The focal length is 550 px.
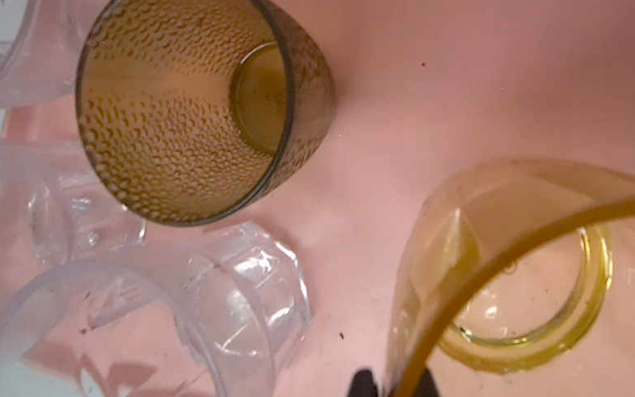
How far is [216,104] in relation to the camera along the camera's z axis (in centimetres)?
23.8

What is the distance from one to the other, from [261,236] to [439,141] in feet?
0.287

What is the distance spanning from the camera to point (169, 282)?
0.558ft

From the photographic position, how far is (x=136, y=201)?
7.01 inches

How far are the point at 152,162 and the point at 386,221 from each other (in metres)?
0.095

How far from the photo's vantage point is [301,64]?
0.541 ft

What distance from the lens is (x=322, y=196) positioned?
0.795ft

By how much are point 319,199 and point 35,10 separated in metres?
0.125

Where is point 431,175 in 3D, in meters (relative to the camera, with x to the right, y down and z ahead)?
(0.047, -0.010, 0.225)

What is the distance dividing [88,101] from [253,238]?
97 millimetres

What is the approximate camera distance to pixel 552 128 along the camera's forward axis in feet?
0.675

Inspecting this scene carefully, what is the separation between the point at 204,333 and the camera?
0.542ft

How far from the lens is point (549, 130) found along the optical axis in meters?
0.206

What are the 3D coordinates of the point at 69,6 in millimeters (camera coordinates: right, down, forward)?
(-80, -60, 181)

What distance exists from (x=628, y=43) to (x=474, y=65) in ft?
0.194

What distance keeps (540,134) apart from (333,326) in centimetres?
11.6

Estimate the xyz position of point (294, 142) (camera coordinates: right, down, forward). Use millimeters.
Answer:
(-6, -16, 164)

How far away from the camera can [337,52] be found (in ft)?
0.752
